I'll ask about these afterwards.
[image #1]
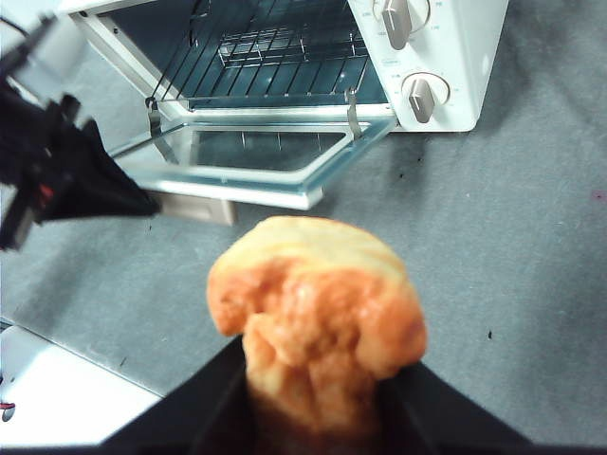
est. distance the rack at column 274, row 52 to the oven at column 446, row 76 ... 29 centimetres.
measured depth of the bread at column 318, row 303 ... 8 centimetres.
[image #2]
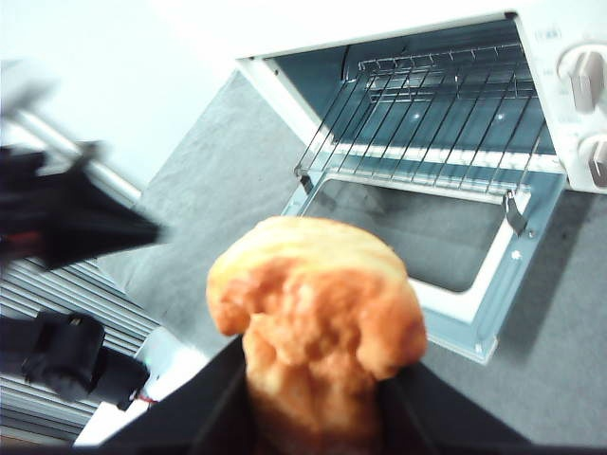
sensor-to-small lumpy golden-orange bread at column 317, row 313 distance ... 8 centimetres.
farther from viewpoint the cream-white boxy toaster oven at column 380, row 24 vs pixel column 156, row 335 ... Pixel column 156, row 335.
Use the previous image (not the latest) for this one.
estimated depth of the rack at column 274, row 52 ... 54 centimetres.
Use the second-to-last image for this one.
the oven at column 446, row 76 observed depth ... 31 centimetres.
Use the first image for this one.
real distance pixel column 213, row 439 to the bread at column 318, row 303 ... 3 centimetres.
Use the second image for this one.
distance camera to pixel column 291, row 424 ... 8 centimetres.
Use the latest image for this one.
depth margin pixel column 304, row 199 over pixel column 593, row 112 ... 26 centimetres.
